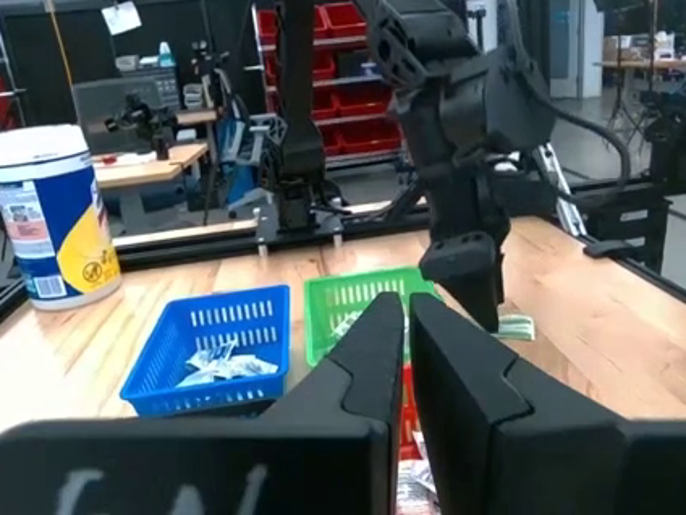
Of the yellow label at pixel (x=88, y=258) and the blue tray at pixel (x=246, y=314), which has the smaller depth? I'd say the blue tray.
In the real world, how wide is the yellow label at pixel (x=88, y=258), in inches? roughly 2.6 in
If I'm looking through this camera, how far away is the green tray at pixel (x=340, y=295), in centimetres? Roughly 49.1 cm.
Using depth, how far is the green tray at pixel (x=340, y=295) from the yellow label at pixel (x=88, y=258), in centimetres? Straight line: 31.9 cm.
